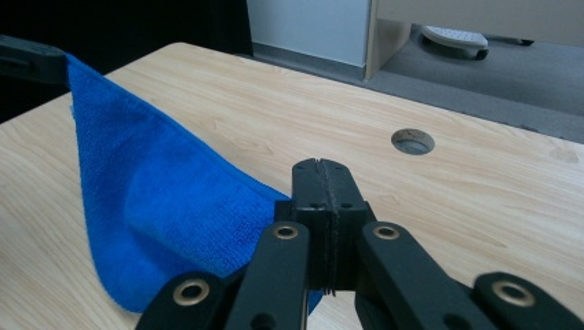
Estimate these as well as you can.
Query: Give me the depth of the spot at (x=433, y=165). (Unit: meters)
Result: 0.328 meters
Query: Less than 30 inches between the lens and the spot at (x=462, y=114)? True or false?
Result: True
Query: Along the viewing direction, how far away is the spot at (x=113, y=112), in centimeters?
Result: 21.4 centimeters
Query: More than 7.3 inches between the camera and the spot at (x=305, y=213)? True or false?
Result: False
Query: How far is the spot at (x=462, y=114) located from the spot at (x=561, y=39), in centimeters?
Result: 106.5 centimeters
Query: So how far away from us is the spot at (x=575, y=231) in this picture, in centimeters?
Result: 25.8 centimeters
